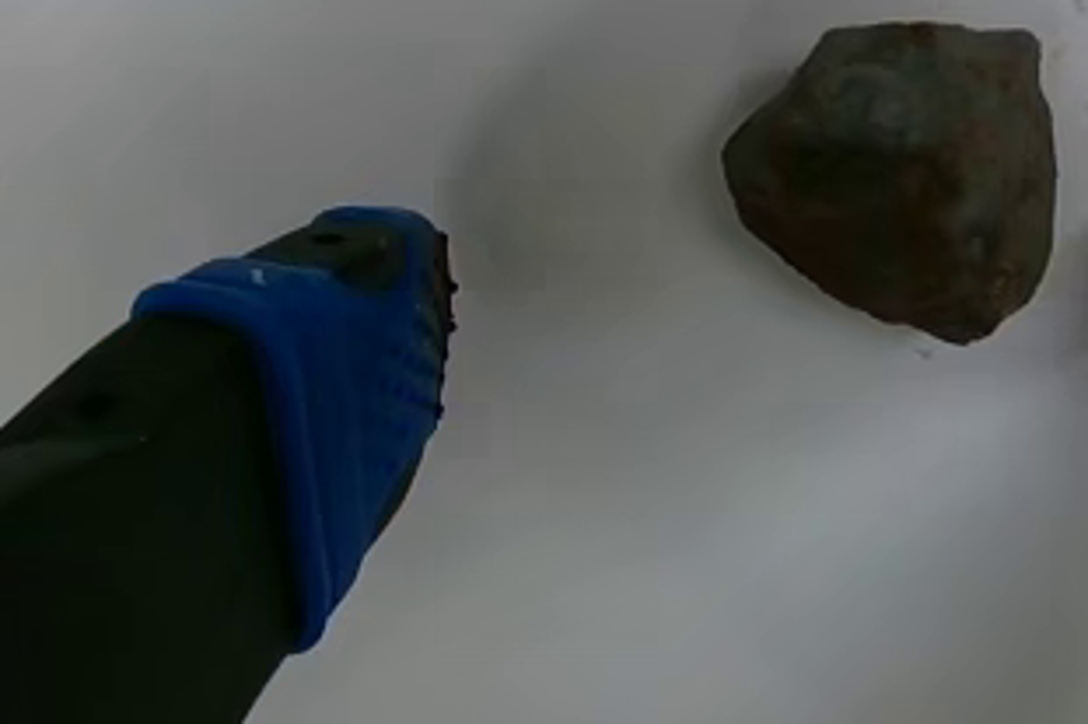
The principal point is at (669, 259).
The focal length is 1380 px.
Suppose the camera sits at the origin with axes x right, y down, z forward. Where, in mm, is the dark brown mineral?
=> (17, -6, 99)
